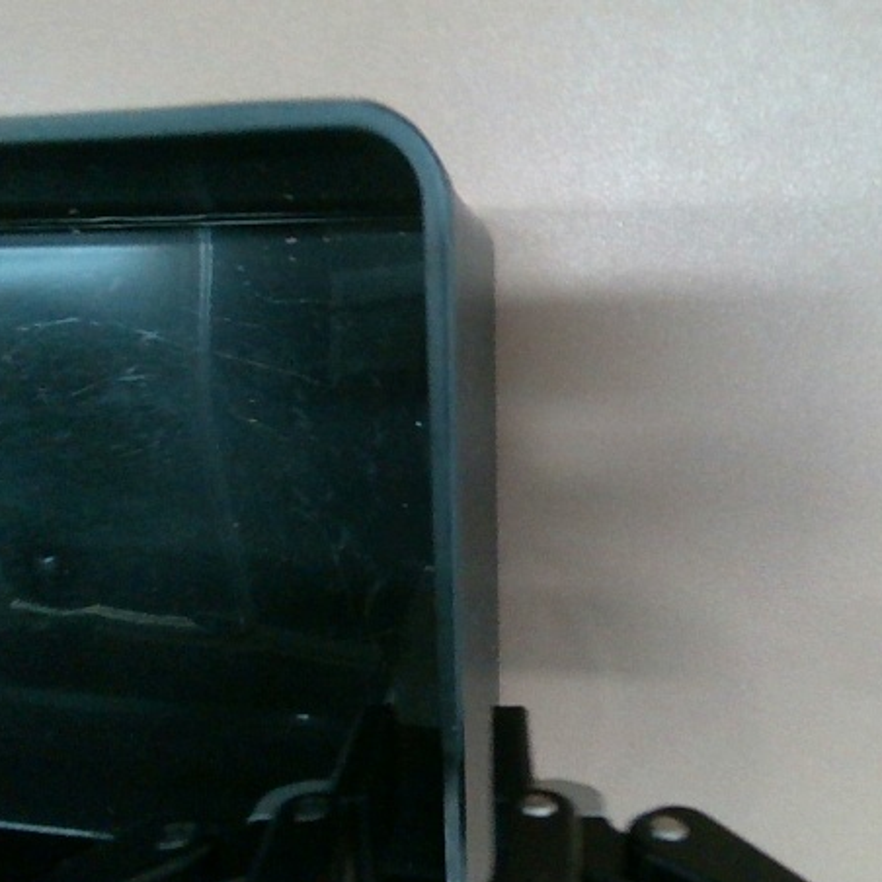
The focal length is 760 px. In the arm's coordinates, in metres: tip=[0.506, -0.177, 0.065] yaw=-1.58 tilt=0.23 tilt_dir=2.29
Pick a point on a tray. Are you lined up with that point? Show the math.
Tray: pixel (157, 488)
Spot straight below the gripper: (498, 598)
Gap right in the picture ≈ -0.104 m
Gap up in the picture ≈ 0.035 m
Picture right, in the arm's axes = (cos(yaw), sin(yaw)) = (cos(-1.58), sin(-1.58)) = (-0.009, -1.000)
Picture up, in the arm's axes = (-sin(yaw), cos(yaw)) = (1.000, -0.009)
Move = gap right · picture right + gap up · picture up = -0.104 · (-0.009, -1.000) + 0.035 · (1.000, -0.009) = (0.036, 0.104) m
Target = tip + move = (0.506, -0.177) + (0.036, 0.104) = (0.542, -0.073) m
Distance to move = √(0.036² + 0.104²) = 0.110 m
Lined up (within 0.02 m)? 0.110 ≥ 0.02, so no
